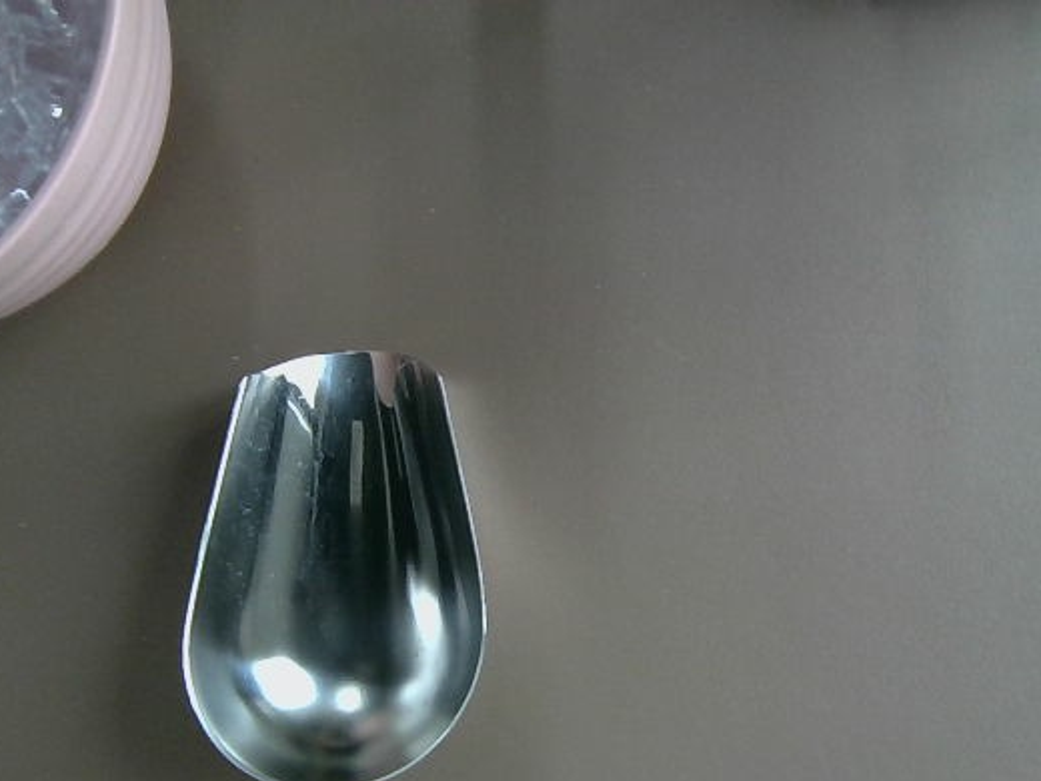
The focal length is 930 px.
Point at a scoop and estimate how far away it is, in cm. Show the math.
Location: (333, 601)
Opposite edges: (185, 622), (475, 683)
Apparent span = √((475 - 185)² + (683 - 622)²) = 296 px
Actual span ≈ 9.8 cm
Depth = focal length × actual span / apparent span = 930 × 9.8 / 296 = 30.8 cm
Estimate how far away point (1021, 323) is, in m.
0.33
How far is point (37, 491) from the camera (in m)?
0.34
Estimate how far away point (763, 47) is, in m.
0.34
